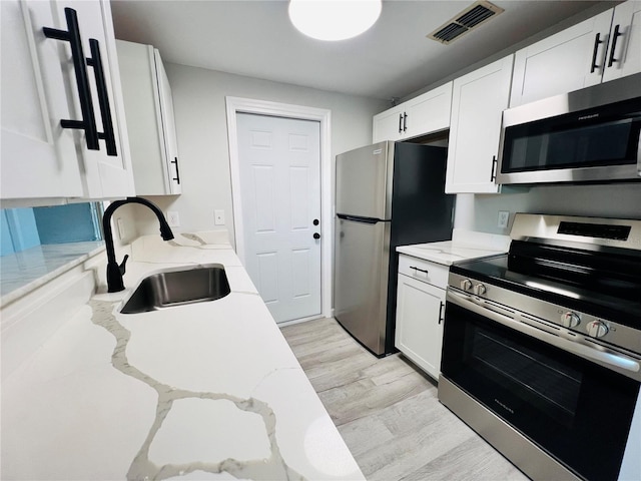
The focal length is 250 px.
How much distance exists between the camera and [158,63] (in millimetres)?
1498

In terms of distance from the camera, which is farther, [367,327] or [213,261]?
[367,327]

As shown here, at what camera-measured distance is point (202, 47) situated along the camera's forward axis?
1709mm

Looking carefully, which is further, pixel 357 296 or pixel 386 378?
pixel 357 296

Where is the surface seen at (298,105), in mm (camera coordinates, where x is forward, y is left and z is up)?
(2336, 199, 1248)

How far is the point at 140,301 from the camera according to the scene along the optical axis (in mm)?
1197

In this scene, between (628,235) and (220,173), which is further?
(220,173)

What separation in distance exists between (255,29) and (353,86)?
108cm

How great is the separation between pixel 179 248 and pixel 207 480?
5.86 feet

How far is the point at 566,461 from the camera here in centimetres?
106

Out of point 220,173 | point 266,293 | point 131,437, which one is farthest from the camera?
point 266,293

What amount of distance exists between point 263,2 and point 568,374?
2.21 meters

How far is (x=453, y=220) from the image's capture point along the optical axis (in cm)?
218

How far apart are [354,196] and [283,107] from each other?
1030 mm

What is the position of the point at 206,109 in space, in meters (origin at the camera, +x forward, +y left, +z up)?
(2.05, 0.92, 1.06)

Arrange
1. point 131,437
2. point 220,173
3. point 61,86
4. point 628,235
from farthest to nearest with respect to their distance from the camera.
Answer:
point 220,173, point 628,235, point 61,86, point 131,437

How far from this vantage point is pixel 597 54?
1133mm

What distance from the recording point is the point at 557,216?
1460mm

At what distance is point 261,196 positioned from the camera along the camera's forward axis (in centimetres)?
239

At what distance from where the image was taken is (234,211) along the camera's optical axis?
2.25 m

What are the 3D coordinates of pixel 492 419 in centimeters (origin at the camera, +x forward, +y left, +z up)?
(132, -90, -94)

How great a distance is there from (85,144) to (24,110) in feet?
0.50

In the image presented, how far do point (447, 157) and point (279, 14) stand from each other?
4.76ft
